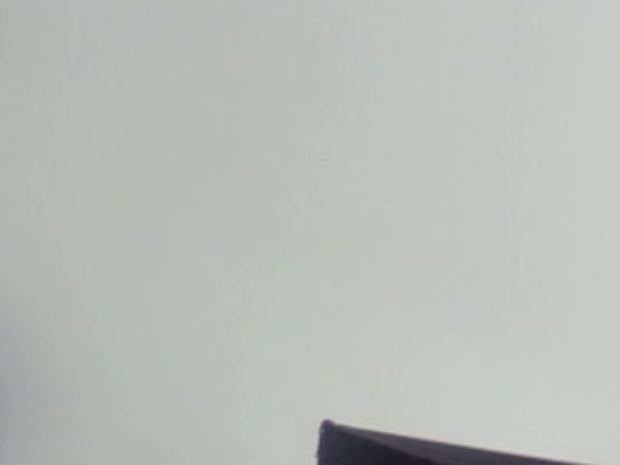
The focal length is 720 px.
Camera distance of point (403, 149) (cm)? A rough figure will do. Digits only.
29

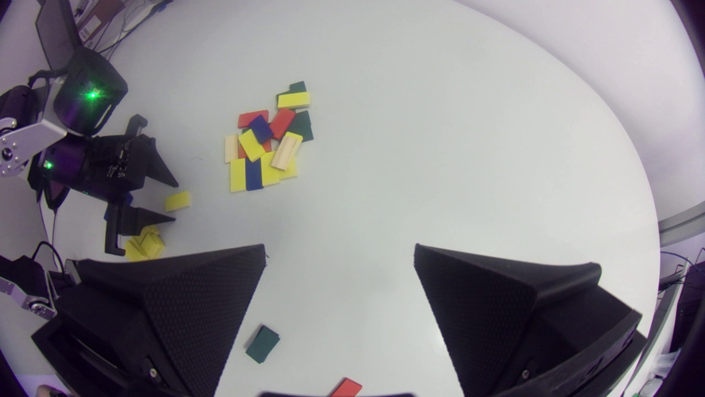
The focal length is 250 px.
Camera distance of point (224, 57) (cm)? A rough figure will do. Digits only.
37

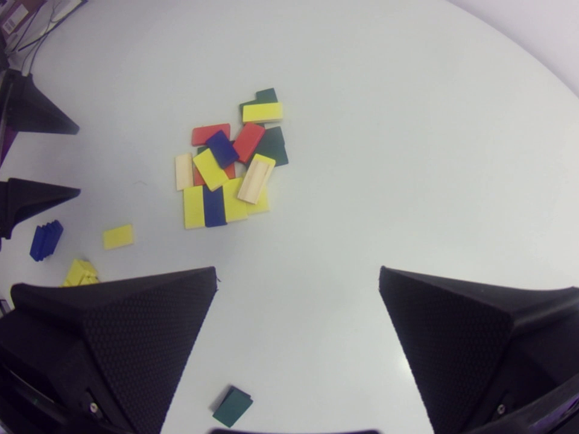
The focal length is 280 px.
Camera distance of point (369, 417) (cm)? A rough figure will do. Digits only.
21

